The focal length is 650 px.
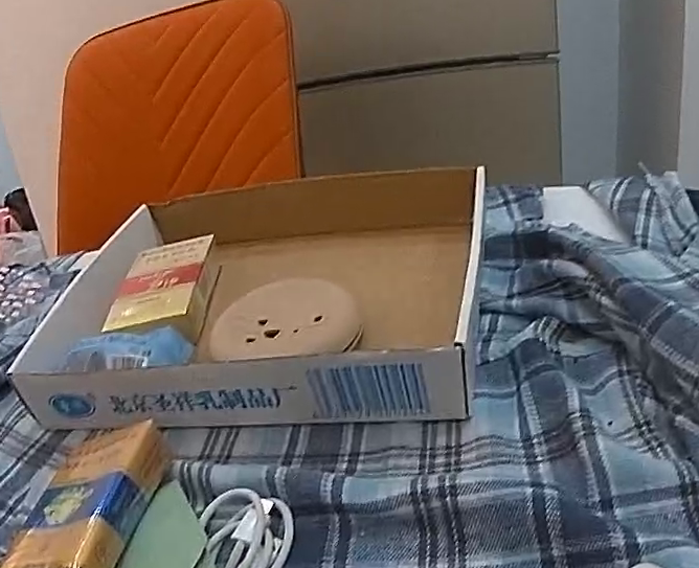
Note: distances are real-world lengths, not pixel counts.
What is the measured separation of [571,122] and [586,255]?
1383 mm

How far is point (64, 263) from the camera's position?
0.536m

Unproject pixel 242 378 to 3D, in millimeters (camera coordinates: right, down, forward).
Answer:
(-46, 38, 271)

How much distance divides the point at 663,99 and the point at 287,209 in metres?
1.037

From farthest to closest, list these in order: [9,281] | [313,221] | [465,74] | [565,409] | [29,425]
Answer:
[465,74] > [9,281] > [313,221] > [29,425] > [565,409]

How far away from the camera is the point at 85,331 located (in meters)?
0.374

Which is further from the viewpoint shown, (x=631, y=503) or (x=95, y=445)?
(x=95, y=445)

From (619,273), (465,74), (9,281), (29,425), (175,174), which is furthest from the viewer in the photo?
(465,74)

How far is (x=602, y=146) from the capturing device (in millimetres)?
1583

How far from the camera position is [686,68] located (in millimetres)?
1026

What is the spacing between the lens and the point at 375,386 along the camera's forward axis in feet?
0.855

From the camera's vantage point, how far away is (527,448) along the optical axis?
0.243m

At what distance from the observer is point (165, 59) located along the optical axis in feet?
2.258

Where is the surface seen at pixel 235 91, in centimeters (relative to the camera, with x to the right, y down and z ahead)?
(-12.7, -20.5, 65.8)

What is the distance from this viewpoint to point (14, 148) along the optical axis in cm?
170.5

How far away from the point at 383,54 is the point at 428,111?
0.126m

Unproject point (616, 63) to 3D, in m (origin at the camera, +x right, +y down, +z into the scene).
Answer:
(0.626, -0.580, 1.451)

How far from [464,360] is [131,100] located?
619mm

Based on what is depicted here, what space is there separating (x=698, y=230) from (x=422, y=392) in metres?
0.206

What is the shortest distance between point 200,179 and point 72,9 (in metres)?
1.179

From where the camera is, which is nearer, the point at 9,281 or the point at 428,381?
the point at 428,381

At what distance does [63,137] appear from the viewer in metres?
0.771
